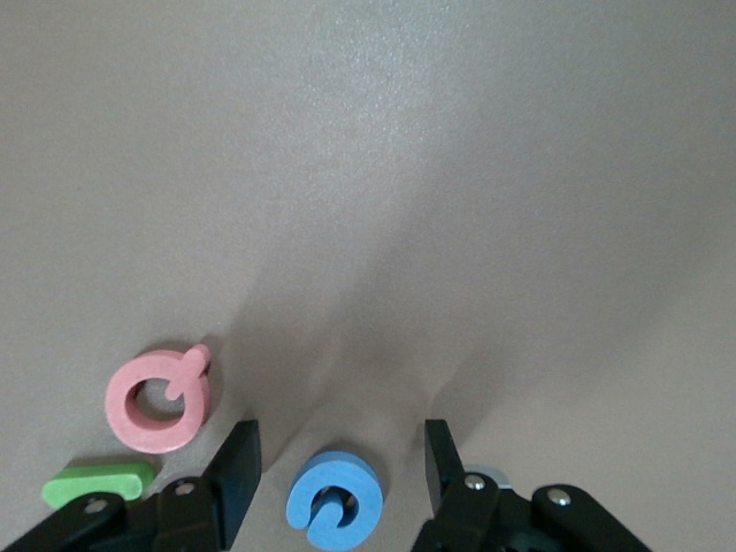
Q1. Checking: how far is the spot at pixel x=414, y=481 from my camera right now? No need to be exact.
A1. Approx. 16cm.

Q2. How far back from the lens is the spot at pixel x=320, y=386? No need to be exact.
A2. Approx. 15cm.

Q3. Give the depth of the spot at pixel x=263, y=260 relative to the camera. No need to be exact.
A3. Approx. 15cm.

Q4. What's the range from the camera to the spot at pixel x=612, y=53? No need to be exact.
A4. Approx. 15cm.

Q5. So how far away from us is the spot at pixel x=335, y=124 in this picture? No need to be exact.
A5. Approx. 15cm.

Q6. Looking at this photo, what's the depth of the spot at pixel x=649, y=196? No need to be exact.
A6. Approx. 16cm.

